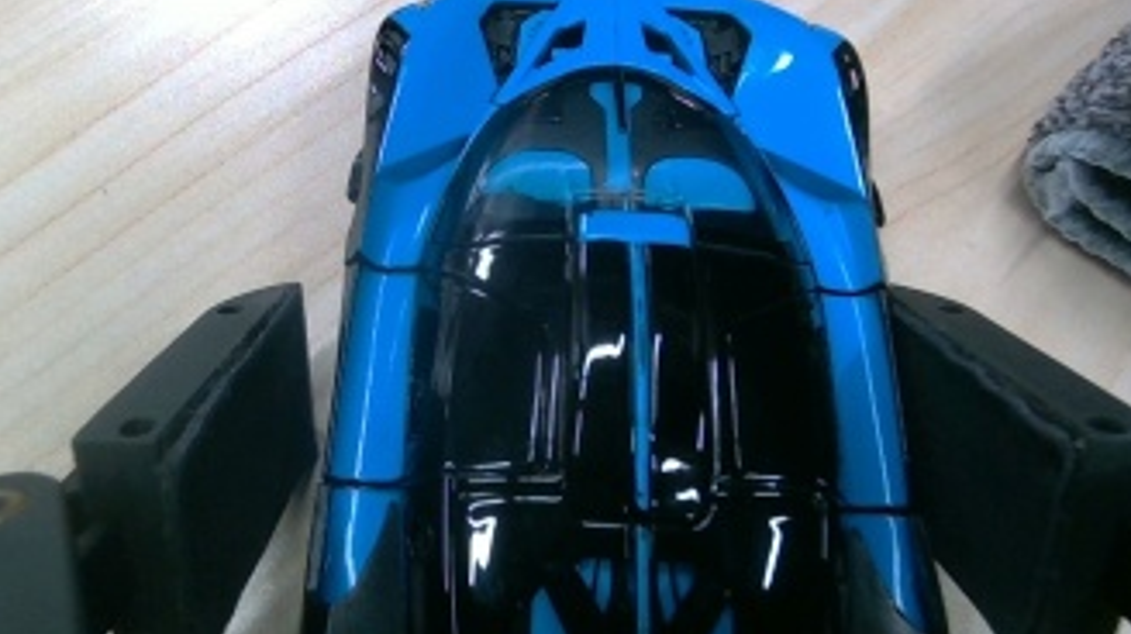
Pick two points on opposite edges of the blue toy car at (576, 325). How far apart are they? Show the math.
Real size ≈ 5.7 cm
Edge pixels: (343, 327), (885, 323)
Apparent size = √((885 - 343)² + (327 - 323)²) = 542 px
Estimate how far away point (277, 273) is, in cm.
11.5
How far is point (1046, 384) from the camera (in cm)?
6.6
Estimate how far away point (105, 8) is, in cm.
13.8
